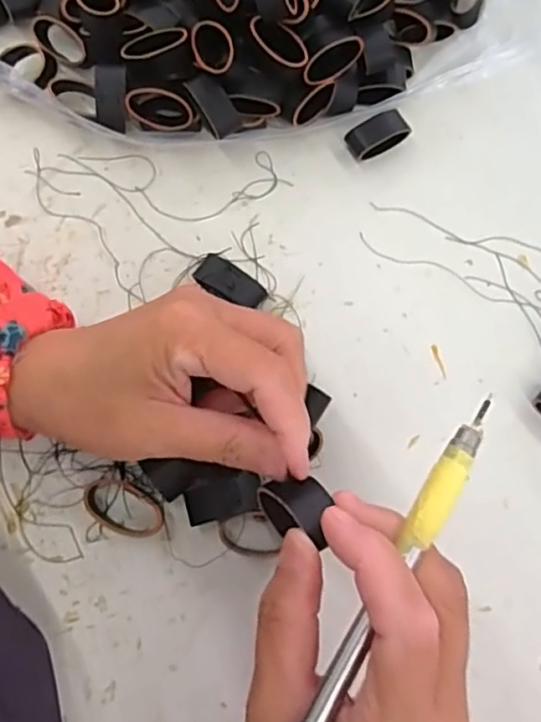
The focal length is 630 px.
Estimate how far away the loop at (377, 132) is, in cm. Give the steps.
Edges: (349, 152), (404, 119)
Actual size: about 4.1 cm
Apparent size = sqrt((404 - 349)^2 + (152 - 119)^2) = 64 px
Depth = focal length * actual size / apparent size = 630 * 4.1 / 64 = 40.4 cm
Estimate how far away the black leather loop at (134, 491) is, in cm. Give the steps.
Edges: (89, 484), (160, 533)
Actual size: about 4.3 cm
Apparent size = sqrt((160 - 89)^2 + (533 - 484)^2) = 86 px
Depth = focal length * actual size / apparent size = 630 * 4.3 / 86 = 31.5 cm
